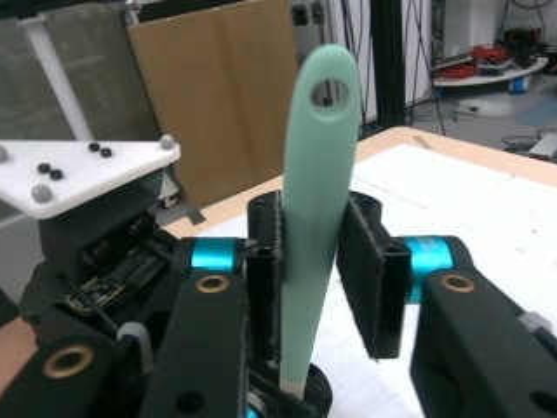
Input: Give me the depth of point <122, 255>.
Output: Approximately 0.18 meters
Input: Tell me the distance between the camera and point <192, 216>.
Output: Approximately 0.60 meters
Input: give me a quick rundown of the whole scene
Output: A black gripper is holding a pale green utensil handle upright between two padded fingers. Behind it is a table with a white surface and wood-coloured edge, and a large brown cardboard panel stands further back. Cables and other gear are visible on the floor in the background, with a white plate carrying small grey balls at the left.
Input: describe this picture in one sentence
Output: A black two-finger gripper grips a pale green handle with a hole in its end, in a workshop or lab-like space.
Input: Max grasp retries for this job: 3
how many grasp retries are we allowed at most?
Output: Up to 3 grasp retries are allowed.
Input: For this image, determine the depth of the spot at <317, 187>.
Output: Approximately 0.09 meters
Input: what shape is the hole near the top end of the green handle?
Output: It's a rounded, oval-looking hole.
